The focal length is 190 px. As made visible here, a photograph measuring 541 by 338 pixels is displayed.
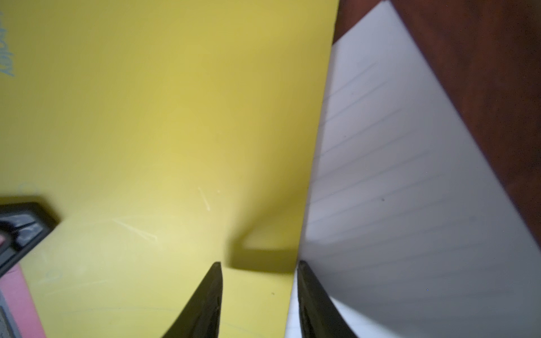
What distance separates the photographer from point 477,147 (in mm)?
59

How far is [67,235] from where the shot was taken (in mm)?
122

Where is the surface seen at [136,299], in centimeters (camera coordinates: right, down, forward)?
(-8.1, 7.8, 12.0)

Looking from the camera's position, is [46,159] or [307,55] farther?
[46,159]

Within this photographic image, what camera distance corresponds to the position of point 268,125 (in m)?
0.084

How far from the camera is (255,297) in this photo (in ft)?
0.327

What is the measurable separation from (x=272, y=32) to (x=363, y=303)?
0.115 metres

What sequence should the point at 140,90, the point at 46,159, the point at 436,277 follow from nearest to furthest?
the point at 436,277 < the point at 140,90 < the point at 46,159

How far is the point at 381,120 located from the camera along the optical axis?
0.069m

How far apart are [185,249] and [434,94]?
125 millimetres

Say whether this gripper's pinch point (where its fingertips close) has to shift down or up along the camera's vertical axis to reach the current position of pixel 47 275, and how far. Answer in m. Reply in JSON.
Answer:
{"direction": "down", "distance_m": 0.023}

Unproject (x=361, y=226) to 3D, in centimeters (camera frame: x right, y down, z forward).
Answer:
(4.1, 2.3, 7.9)

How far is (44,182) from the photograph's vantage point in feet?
0.381

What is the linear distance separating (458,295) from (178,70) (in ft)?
0.458

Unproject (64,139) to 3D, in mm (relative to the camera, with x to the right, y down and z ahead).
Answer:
(-112, -15, 106)

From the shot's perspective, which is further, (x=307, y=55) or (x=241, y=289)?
(x=241, y=289)

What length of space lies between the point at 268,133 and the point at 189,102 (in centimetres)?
3.9

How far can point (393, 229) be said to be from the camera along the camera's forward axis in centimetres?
7.4

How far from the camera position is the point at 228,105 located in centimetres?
8.5

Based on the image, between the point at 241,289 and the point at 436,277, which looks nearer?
the point at 436,277

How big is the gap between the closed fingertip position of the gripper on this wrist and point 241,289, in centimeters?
1.7

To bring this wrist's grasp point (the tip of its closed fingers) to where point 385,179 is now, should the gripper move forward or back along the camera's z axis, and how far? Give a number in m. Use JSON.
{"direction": "back", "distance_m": 0.023}

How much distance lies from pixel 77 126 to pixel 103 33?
0.155ft

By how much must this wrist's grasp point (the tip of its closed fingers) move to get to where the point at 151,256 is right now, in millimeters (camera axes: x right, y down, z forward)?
(-67, -2, 15)

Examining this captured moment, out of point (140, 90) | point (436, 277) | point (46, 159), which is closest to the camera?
point (436, 277)

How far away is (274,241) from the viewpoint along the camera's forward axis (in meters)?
0.093
